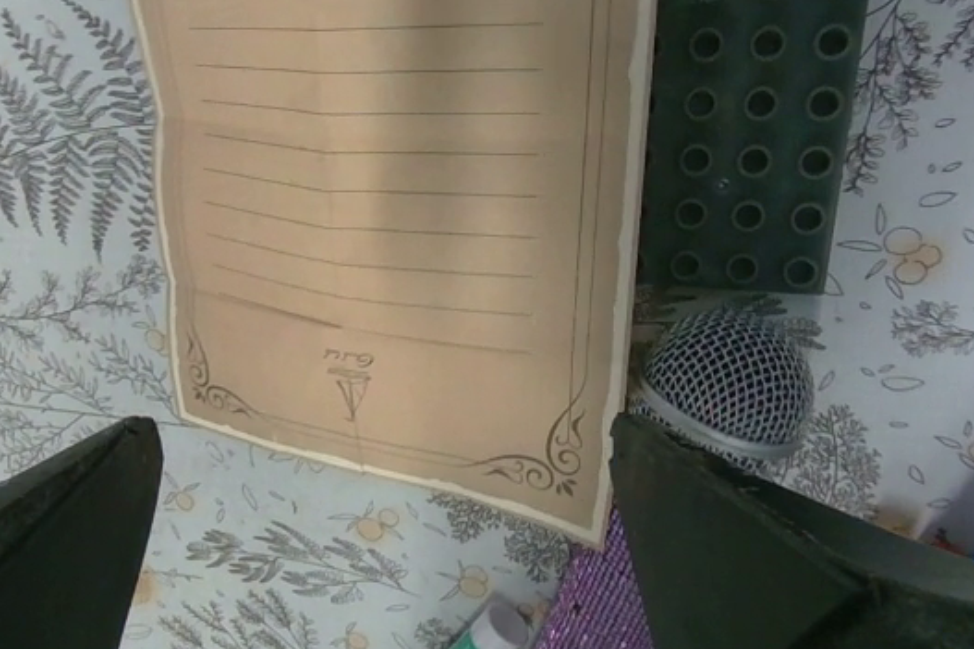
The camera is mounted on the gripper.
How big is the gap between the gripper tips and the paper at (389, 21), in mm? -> The separation between the fingertips and the paper at (389, 21) measures 128 mm.
